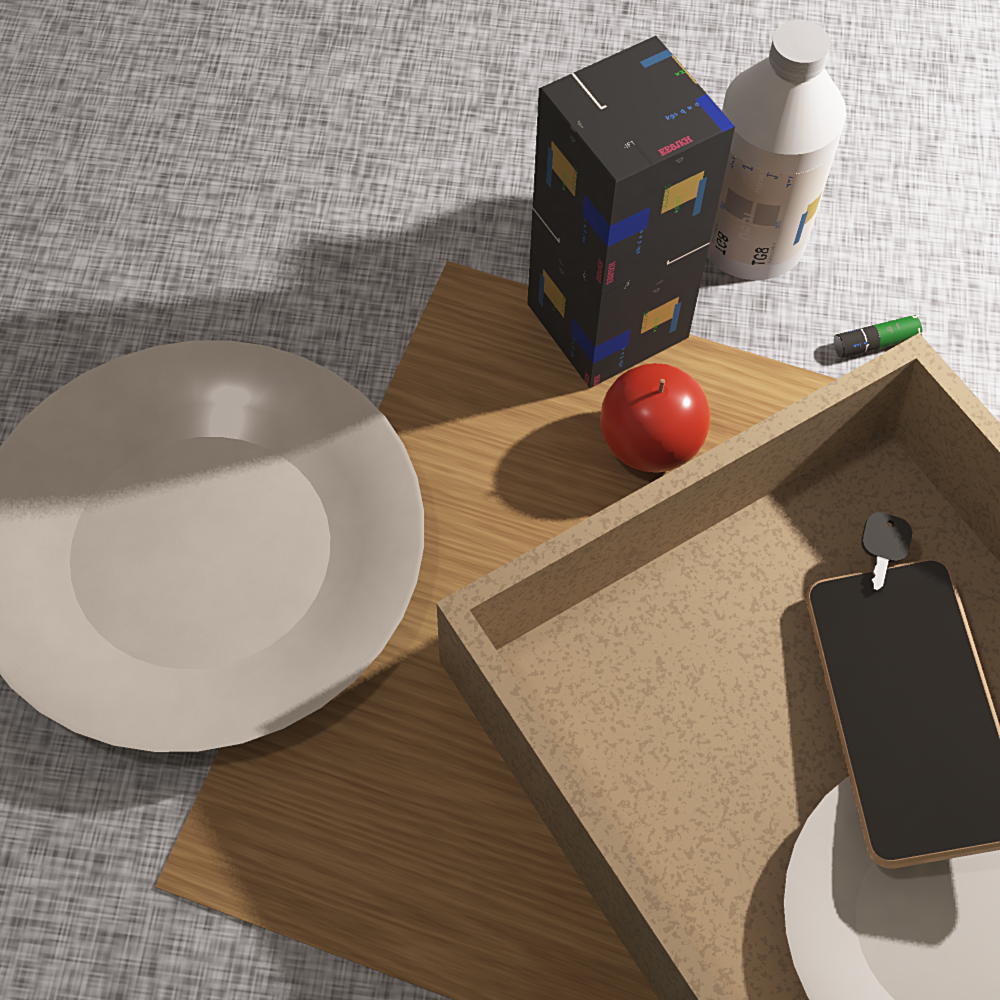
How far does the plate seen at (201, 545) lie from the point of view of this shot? 32.8 inches.
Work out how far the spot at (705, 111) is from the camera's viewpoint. 29.4 inches.
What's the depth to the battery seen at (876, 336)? 35.2 inches.
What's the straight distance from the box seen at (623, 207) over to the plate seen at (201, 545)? 11.4 inches.
